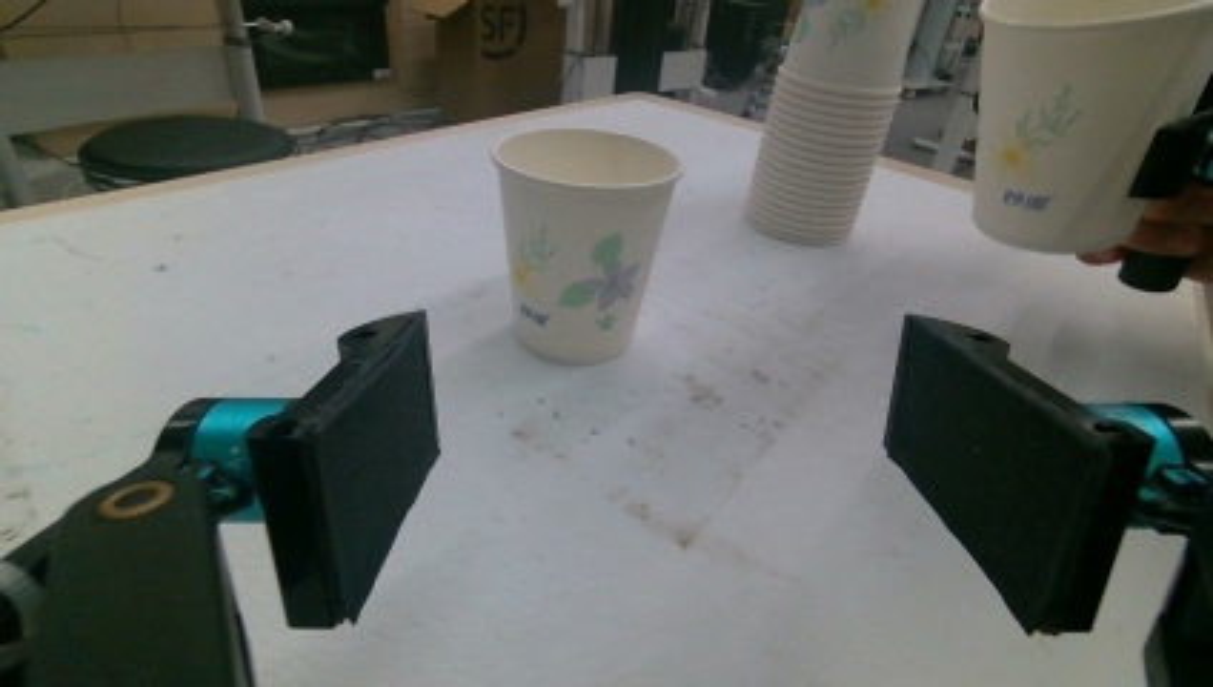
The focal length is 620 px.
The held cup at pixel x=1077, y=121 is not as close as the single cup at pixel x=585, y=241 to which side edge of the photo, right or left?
Left
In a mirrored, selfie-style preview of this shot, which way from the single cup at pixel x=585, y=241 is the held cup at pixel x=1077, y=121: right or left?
Left
